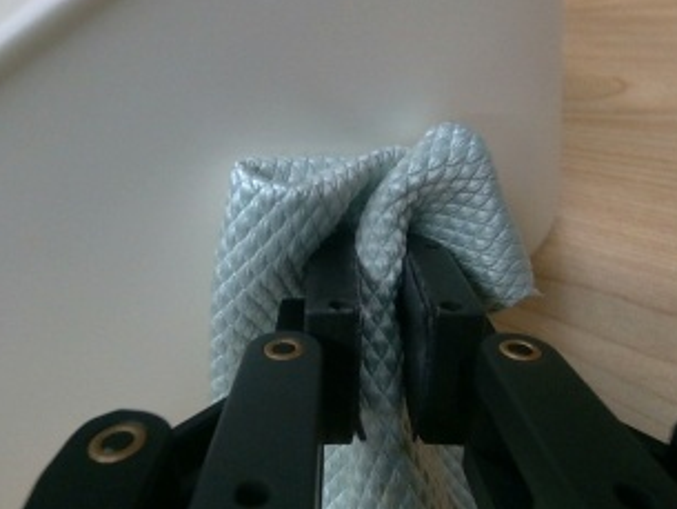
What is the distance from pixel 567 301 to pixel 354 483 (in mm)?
111

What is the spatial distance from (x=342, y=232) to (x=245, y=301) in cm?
2.6

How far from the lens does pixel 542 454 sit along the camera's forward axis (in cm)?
5.4

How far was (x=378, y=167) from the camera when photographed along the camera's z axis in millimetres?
97

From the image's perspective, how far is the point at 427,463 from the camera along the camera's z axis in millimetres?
88

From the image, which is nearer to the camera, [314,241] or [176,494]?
[176,494]

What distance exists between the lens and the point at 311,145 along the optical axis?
93 mm

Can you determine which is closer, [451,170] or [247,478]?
[247,478]

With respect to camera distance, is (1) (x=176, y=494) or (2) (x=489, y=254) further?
(2) (x=489, y=254)

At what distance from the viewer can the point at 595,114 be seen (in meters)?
0.201

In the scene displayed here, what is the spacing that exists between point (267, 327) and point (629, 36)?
0.715 feet

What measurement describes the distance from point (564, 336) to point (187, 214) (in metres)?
0.129

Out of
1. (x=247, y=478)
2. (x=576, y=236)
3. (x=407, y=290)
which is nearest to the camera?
(x=247, y=478)

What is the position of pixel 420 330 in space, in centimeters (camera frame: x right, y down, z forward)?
(1.4, 1.3, 8.1)

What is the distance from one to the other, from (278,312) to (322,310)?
18 mm

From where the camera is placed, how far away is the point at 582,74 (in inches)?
8.49

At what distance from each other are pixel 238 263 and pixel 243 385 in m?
0.032

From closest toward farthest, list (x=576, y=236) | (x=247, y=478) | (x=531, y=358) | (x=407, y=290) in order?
1. (x=247, y=478)
2. (x=531, y=358)
3. (x=407, y=290)
4. (x=576, y=236)

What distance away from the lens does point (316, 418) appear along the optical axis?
59 mm

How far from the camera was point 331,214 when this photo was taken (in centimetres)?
9.4

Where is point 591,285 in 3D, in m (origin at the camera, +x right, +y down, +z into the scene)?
(0.085, 0.010, 0.165)

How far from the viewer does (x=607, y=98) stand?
204 millimetres

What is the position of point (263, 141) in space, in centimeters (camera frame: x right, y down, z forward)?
(-1.4, -2.1, 8.9)
